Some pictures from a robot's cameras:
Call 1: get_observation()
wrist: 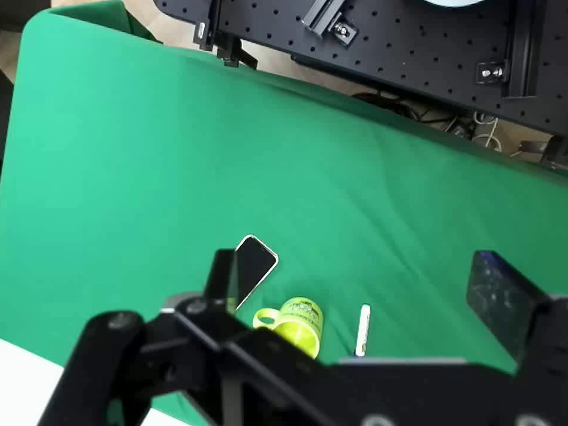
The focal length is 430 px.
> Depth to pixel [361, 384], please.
Around 3 inches.
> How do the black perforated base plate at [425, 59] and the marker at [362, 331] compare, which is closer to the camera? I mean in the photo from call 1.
The black perforated base plate.
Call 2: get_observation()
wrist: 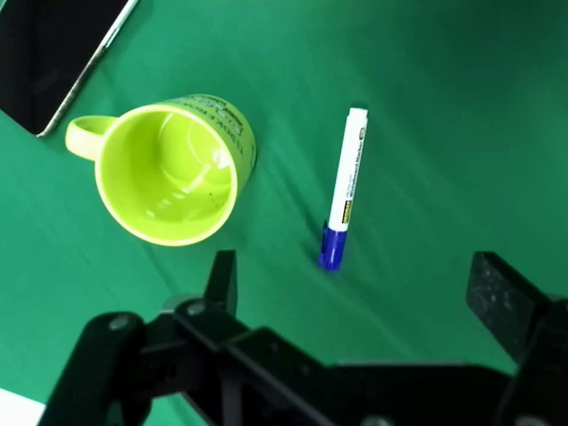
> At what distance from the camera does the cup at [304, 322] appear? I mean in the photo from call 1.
Around 28 inches.
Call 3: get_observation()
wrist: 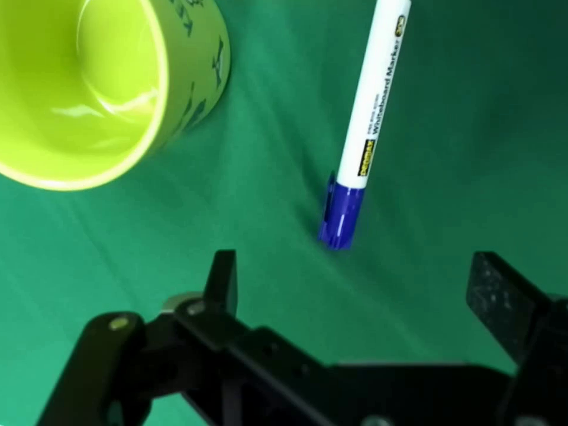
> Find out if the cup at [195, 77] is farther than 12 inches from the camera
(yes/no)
No.
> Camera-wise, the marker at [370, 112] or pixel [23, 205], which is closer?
The marker at [370, 112].
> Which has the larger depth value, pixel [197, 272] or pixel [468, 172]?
Pixel [197, 272].
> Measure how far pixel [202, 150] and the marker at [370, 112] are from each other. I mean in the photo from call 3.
Around 4 inches.
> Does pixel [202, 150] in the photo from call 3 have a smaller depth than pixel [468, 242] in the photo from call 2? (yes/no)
Yes.
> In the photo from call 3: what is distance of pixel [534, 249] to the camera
Around 10 inches.
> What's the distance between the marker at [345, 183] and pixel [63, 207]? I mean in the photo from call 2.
Around 9 inches.
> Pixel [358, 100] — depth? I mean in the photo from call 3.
Around 8 inches.
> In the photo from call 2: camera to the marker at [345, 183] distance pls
Around 13 inches.
